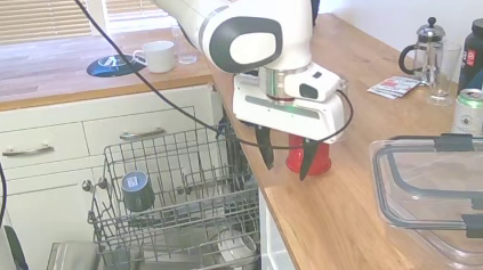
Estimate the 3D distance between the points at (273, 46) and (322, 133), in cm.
17.3
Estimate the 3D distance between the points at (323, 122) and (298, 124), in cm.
4.7
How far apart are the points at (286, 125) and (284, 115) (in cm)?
1.9
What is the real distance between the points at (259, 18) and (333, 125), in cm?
20.6
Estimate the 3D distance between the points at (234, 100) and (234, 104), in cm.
0.7
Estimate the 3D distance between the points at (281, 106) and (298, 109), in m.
0.032
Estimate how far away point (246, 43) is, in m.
0.627
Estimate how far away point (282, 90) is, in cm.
70.0
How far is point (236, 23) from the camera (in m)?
0.620
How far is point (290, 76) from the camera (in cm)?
68.9
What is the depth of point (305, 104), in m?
0.705
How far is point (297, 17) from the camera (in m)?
0.656
